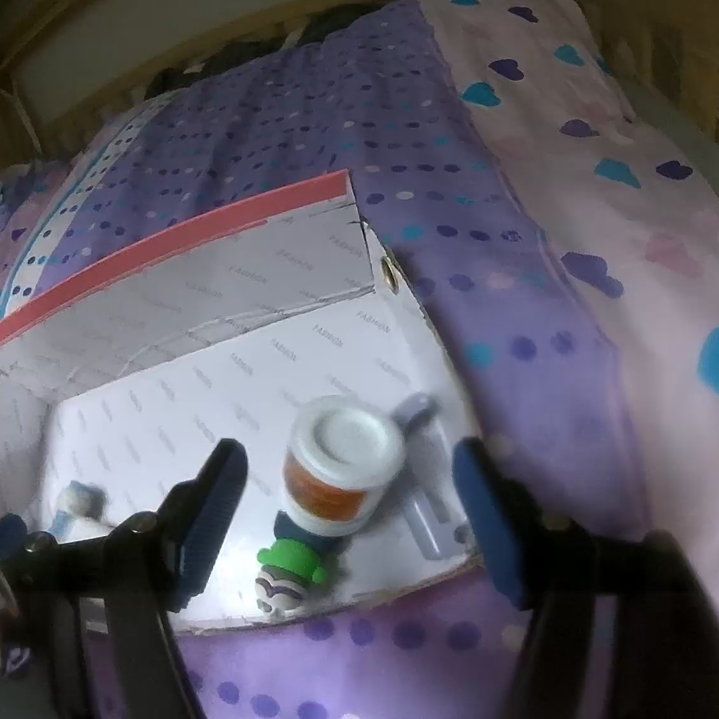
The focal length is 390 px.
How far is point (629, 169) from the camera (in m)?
0.245
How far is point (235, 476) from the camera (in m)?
0.106
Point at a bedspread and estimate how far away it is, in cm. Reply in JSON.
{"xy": [638, 364], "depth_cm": 14.5}
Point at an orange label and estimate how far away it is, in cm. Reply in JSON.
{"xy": [321, 499], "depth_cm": 12.1}
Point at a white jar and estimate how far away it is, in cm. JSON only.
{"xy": [345, 448], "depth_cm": 12.3}
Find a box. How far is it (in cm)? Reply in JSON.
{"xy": [272, 302], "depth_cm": 21.7}
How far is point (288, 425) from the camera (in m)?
0.190
